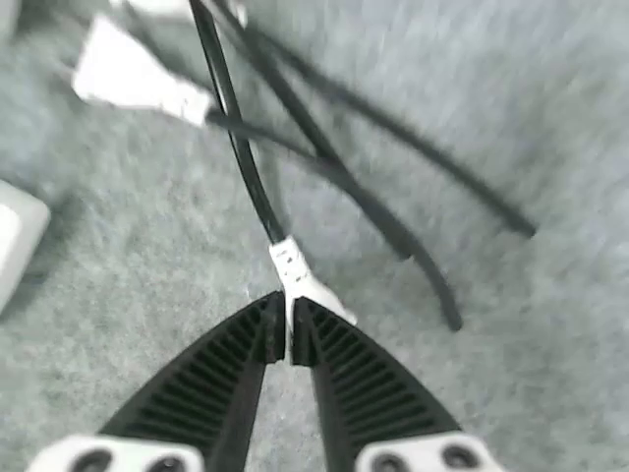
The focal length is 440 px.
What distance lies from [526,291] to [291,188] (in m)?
0.104

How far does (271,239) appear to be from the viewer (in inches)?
6.24

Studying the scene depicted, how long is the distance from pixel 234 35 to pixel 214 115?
26mm

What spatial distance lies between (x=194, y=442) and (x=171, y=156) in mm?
99

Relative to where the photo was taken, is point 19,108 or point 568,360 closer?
point 19,108

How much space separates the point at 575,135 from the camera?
0.173 metres

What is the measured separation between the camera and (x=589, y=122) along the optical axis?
0.173 metres

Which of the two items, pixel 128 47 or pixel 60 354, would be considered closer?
pixel 128 47

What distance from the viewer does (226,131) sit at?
151 millimetres

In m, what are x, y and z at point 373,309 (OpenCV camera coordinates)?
(0.019, 0.028, 0.170)

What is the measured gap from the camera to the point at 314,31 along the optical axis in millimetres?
151

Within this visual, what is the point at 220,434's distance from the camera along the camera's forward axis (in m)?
0.081

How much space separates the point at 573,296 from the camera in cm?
18.4

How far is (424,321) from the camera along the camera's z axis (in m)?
0.174

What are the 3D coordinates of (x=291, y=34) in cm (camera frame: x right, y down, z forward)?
(-1.1, -6.8, 15.0)

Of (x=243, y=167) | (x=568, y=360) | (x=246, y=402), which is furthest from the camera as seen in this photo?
(x=568, y=360)
